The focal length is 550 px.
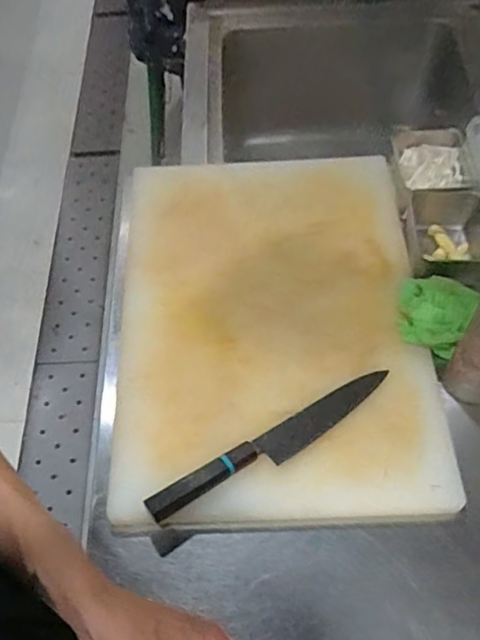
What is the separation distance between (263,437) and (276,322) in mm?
182

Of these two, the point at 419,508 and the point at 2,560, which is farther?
the point at 419,508

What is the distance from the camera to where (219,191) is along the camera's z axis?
911mm

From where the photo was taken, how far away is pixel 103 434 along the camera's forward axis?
154.2cm

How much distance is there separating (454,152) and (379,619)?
683 millimetres

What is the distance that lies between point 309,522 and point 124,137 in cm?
204.0

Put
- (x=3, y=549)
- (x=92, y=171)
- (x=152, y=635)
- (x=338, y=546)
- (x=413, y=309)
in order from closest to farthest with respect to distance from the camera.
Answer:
1. (x=152, y=635)
2. (x=3, y=549)
3. (x=338, y=546)
4. (x=413, y=309)
5. (x=92, y=171)

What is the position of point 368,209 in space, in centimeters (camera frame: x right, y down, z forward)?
(18.7, -14.6, 87.6)

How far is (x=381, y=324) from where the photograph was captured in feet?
2.420

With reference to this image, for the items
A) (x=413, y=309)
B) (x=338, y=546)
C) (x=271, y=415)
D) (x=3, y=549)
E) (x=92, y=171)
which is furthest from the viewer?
(x=92, y=171)

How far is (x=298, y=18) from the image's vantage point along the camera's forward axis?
4.409ft

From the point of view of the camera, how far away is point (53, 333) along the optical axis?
1800 millimetres

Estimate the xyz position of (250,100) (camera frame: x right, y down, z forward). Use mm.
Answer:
(23, -490, 1493)

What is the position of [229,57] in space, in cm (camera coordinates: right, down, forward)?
(-2.7, -56.1, 144.7)

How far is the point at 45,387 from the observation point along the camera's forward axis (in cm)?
168.5

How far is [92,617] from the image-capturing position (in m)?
0.346

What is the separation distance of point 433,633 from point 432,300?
0.386 meters

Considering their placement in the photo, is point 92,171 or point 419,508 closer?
point 419,508

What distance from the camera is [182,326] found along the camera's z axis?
741 mm

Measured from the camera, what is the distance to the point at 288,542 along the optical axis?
56.4cm

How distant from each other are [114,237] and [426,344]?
1523 mm

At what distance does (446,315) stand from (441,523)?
0.248 m

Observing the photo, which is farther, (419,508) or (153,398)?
(153,398)
